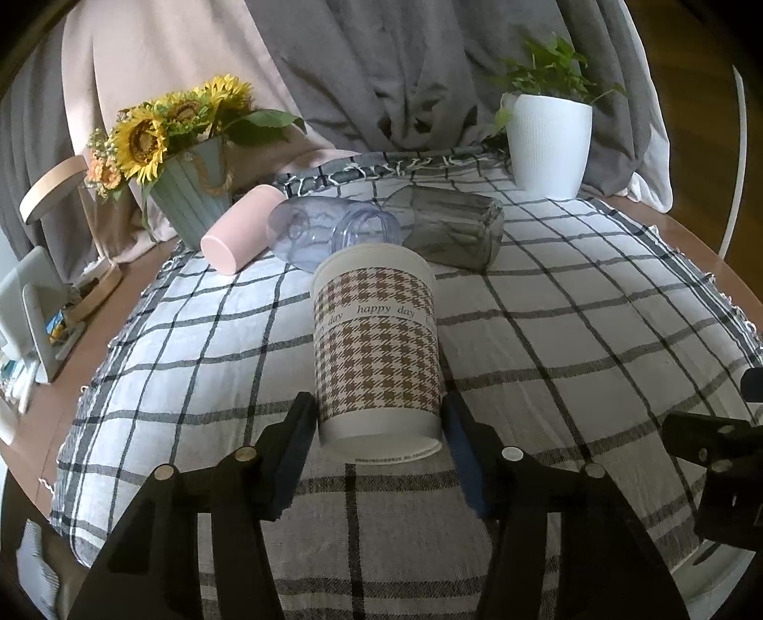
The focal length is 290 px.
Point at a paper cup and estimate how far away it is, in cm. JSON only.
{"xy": [377, 343], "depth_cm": 11.4}
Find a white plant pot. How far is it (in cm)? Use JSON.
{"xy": [548, 142], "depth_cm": 28.8}
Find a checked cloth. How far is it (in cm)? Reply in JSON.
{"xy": [572, 334], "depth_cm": 16.6}
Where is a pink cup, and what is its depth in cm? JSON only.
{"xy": [238, 229], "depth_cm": 28.1}
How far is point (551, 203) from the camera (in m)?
0.33
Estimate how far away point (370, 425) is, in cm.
9.6
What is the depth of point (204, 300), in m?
0.27
